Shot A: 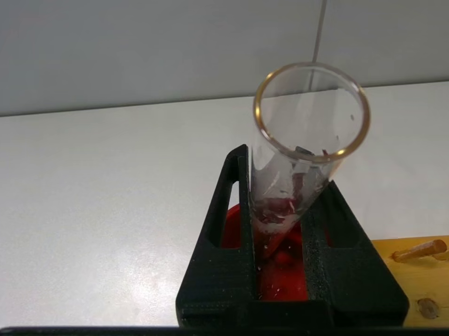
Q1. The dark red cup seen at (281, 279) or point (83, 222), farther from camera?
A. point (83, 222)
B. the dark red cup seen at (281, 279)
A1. A

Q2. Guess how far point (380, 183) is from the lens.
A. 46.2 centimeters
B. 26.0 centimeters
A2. B

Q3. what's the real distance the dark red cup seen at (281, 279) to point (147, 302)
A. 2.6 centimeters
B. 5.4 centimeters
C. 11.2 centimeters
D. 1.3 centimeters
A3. C

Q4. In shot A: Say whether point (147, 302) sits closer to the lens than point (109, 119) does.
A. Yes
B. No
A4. A

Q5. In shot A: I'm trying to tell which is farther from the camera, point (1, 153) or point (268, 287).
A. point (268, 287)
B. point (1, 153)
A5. B

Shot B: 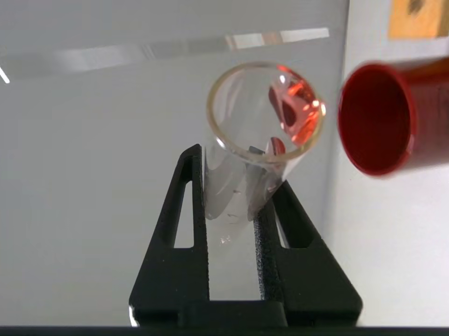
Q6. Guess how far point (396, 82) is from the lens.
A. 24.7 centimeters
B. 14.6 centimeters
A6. A

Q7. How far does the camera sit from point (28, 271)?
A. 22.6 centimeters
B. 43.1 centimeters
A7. B

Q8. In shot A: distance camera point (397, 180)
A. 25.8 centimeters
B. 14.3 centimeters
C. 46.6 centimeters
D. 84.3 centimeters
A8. A

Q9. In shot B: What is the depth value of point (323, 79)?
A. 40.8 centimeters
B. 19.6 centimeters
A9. A

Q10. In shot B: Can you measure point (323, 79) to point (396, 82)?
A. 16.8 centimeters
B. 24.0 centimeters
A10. A

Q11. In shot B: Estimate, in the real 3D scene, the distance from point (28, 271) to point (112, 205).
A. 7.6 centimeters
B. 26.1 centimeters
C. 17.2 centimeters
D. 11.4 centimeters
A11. C

